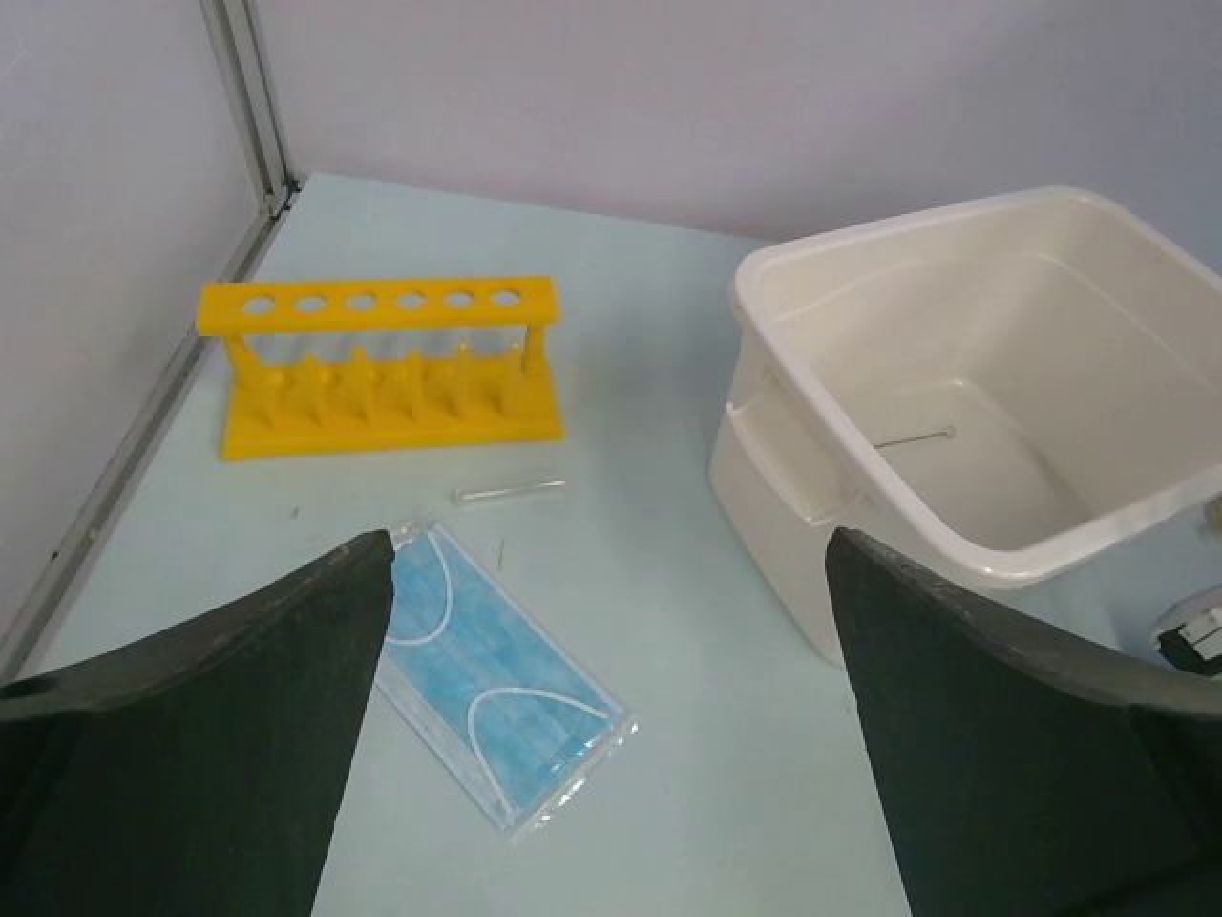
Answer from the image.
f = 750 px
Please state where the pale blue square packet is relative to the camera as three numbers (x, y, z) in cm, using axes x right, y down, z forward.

-6.2, 14.6, 43.2

